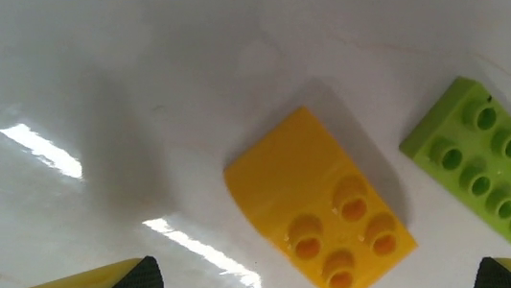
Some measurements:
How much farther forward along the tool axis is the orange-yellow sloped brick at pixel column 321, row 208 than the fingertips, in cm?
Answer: 1.6 cm
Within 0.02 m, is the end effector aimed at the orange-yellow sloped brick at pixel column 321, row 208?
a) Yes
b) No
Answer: a) Yes
